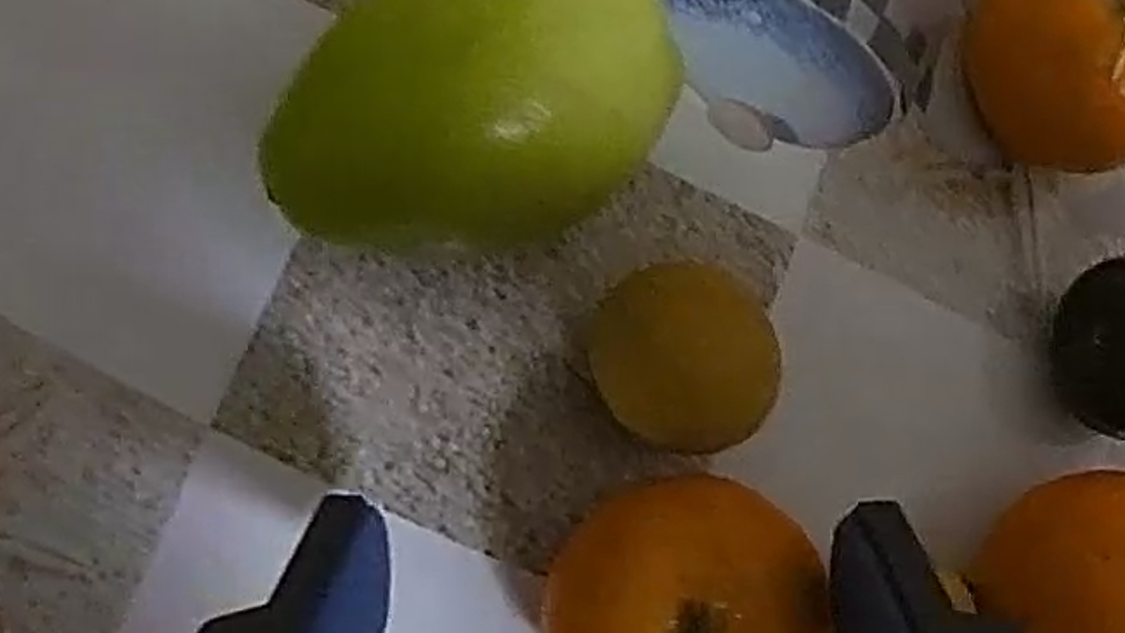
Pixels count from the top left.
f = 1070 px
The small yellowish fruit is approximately 2.5 cm in width.
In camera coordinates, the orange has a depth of 11.7 cm.
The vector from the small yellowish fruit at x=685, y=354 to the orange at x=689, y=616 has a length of 3.3 cm.
